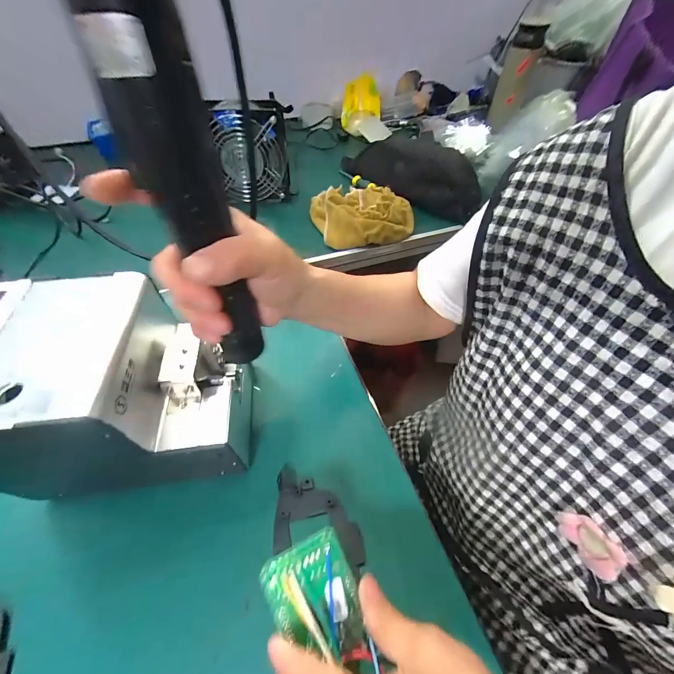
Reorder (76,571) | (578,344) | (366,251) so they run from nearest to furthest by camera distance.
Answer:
(578,344) → (76,571) → (366,251)

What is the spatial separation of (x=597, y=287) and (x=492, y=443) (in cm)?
14.5

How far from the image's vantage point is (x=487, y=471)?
0.270 m

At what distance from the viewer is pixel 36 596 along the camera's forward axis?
0.764 feet

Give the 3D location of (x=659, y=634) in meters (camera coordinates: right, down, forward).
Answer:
(0.193, 0.178, 0.184)

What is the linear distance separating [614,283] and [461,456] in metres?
0.202

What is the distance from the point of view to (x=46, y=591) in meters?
0.235

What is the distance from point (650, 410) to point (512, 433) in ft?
0.289

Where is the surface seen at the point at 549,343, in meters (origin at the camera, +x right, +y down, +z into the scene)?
(0.149, 0.005, 0.215)

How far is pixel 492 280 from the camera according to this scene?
0.816 ft

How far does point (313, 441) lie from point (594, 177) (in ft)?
1.001

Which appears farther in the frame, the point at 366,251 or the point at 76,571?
the point at 366,251

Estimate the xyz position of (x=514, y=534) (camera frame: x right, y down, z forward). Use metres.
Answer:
(0.156, 0.173, 0.269)

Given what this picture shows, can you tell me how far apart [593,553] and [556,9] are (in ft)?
3.379

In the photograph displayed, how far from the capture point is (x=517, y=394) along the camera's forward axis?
0.236 metres

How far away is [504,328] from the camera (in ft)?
0.823

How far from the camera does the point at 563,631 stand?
0.262m

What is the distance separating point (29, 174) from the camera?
602mm

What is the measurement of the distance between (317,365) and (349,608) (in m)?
0.214

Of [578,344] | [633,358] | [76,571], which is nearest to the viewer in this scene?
[633,358]

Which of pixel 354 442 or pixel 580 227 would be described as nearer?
pixel 580 227

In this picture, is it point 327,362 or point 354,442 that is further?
point 327,362

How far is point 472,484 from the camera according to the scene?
0.952 feet
